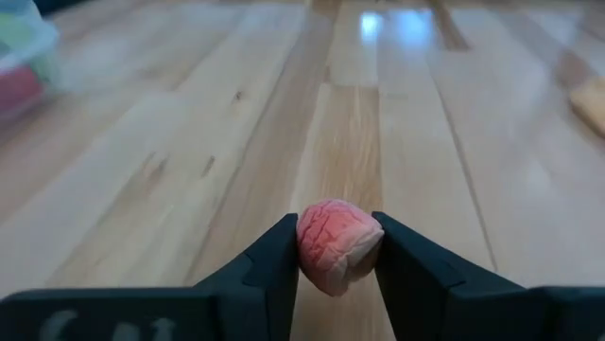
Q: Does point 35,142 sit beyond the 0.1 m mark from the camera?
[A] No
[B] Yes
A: B
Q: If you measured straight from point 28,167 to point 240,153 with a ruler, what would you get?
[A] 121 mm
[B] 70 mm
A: A
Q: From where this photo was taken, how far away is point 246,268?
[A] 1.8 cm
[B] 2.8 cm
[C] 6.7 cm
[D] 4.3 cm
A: C
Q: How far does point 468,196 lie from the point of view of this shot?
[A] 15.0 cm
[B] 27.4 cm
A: A
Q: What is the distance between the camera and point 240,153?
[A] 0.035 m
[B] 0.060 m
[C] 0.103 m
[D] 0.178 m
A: D
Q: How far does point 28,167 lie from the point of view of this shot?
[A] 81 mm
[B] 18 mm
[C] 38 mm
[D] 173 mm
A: D
